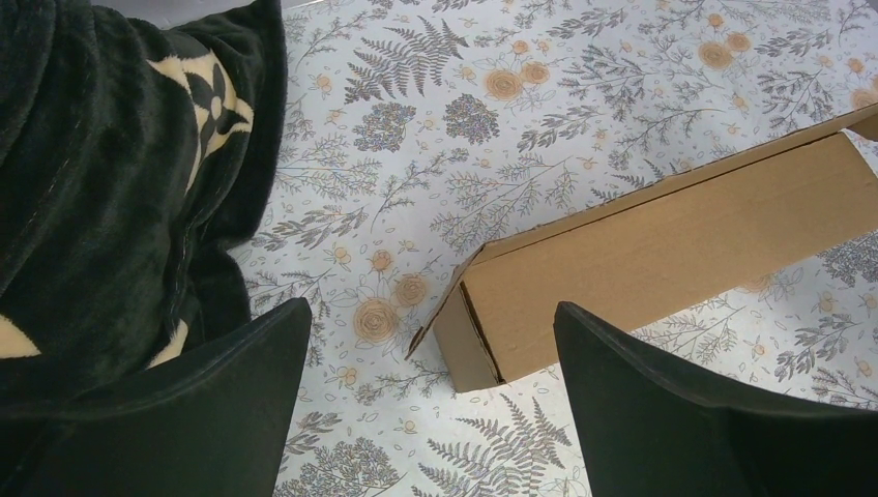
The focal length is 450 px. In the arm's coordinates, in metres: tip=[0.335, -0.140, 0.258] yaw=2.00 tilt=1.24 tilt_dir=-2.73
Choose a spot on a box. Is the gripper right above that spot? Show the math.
Box: pixel (641, 256)
Where the gripper would land: (419, 379)
Offset right in the picture: about 0.113 m
Offset up in the picture: about 0.047 m
Picture right, in the arm's axes = (cos(yaw), sin(yaw)) = (cos(2.00), sin(2.00)) = (-0.416, 0.909)
Picture up, in the arm's axes = (-sin(yaw), cos(yaw)) = (-0.909, -0.416)
Move = offset right * picture right + offset up * picture up = 0.113 * (-0.416, 0.909) + 0.047 * (-0.909, -0.416) = (-0.090, 0.083) m
Target = tip + move = (0.335, -0.140) + (-0.090, 0.083) = (0.245, -0.057) m
Distance to move = sqrt((-0.090)^2 + 0.083^2) = 0.122 m
Lined up (within 0.02 m)? 0.122 >= 0.02, so no
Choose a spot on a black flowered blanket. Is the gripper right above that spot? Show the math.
Black flowered blanket: pixel (141, 108)
Where the gripper would land: (419, 379)
Offset right in the picture: about -0.204 m
Offset up in the picture: about 0.172 m
Picture right, in the arm's axes = (cos(yaw), sin(yaw)) = (cos(2.00), sin(2.00)) = (-0.416, 0.909)
Picture up, in the arm's axes = (-sin(yaw), cos(yaw)) = (-0.909, -0.416)
Move = offset right * picture right + offset up * picture up = -0.204 * (-0.416, 0.909) + 0.172 * (-0.909, -0.416) = (-0.071, -0.257) m
Target = tip + move = (0.335, -0.140) + (-0.071, -0.257) = (0.264, -0.397) m
Distance to move = sqrt((-0.071)^2 + (-0.257)^2) = 0.267 m
Lined up (within 0.02 m)? 0.267 >= 0.02, so no
